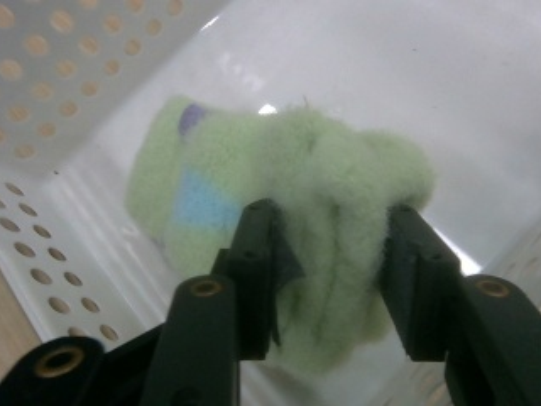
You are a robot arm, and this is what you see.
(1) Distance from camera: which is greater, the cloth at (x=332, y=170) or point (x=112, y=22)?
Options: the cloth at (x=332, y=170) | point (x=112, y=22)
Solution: point (x=112, y=22)
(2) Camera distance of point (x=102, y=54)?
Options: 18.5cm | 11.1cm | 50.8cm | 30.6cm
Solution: 18.5cm
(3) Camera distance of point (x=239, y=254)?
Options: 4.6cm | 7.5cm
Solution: 7.5cm
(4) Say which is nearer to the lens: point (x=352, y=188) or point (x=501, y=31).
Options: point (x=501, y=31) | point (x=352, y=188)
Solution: point (x=352, y=188)
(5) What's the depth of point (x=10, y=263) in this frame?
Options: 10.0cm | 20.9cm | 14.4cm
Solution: 14.4cm
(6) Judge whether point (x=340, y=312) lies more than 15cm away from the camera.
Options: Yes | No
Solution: No
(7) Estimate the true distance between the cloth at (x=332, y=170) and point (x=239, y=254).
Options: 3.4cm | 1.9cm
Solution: 3.4cm
